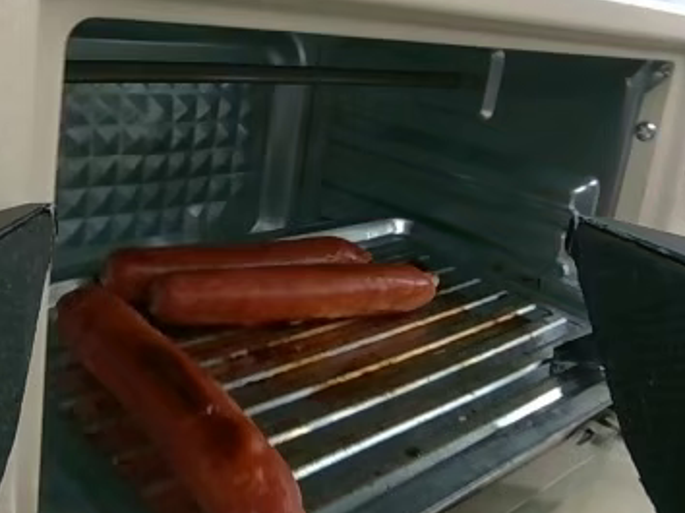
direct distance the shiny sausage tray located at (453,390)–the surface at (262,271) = 90 millimetres
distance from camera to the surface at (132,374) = 236 millimetres
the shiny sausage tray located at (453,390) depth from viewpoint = 308 millimetres
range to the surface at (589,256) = 103 millimetres
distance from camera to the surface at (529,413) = 305 millimetres
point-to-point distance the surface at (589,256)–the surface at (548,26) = 119 millimetres
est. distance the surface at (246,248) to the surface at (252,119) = 132 millimetres
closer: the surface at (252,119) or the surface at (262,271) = the surface at (262,271)
